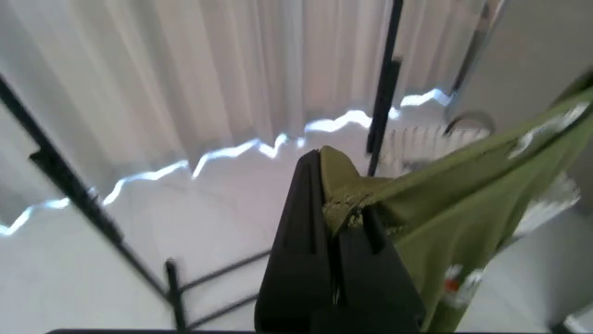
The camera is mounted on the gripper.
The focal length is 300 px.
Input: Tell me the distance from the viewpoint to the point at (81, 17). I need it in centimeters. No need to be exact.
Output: 95
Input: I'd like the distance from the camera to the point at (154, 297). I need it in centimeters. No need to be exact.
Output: 108
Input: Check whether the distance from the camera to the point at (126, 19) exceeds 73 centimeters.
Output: Yes
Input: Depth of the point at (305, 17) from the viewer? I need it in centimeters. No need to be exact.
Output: 125
